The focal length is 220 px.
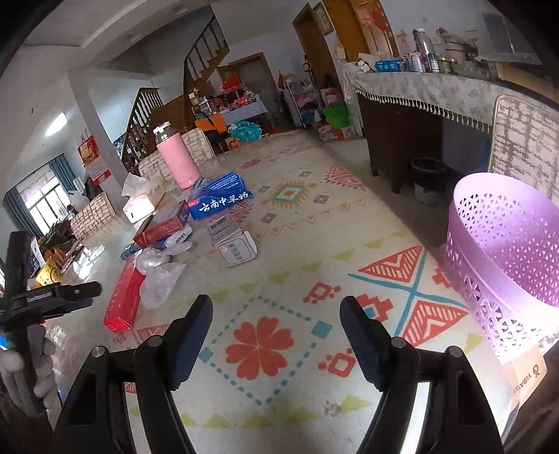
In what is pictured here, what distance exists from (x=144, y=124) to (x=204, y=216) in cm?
458.7

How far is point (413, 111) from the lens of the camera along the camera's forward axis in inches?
38.66

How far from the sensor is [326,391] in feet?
0.354

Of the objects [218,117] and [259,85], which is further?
[259,85]

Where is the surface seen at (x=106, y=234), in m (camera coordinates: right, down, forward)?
(-0.592, -0.025, 0.578)

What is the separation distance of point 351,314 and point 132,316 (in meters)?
0.253

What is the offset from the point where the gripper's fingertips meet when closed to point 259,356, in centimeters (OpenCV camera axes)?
(-1.4, 4.9, 1.3)

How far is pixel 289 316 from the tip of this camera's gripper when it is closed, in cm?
4.0

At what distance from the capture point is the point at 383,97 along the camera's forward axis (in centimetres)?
95.7

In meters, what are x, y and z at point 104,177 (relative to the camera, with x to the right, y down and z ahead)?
(-2.347, -0.872, 2.145)

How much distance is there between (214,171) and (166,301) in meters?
0.408

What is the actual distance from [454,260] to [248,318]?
7.41 inches

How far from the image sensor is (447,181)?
1011 millimetres

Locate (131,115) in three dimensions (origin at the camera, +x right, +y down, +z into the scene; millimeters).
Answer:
(-2789, -2417, 2894)

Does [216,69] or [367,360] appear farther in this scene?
[216,69]

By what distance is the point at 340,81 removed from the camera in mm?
2312

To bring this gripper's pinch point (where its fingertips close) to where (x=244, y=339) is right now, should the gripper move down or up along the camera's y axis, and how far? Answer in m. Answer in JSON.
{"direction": "down", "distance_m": 0.042}

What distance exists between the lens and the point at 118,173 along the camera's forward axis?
230.0 cm

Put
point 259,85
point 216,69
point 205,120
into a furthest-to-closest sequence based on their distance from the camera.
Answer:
point 259,85 → point 216,69 → point 205,120

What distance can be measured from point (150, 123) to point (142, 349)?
4.836m

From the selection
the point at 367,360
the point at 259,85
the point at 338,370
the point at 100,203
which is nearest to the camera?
the point at 367,360

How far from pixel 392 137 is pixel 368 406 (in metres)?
1.470

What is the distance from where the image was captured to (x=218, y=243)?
0.674 ft

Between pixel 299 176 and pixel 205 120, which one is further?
pixel 205 120

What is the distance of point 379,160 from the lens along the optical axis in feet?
4.797

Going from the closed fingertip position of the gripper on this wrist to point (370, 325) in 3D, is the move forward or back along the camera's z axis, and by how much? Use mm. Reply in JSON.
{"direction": "back", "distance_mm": 50}

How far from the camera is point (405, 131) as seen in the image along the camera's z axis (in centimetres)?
108.9
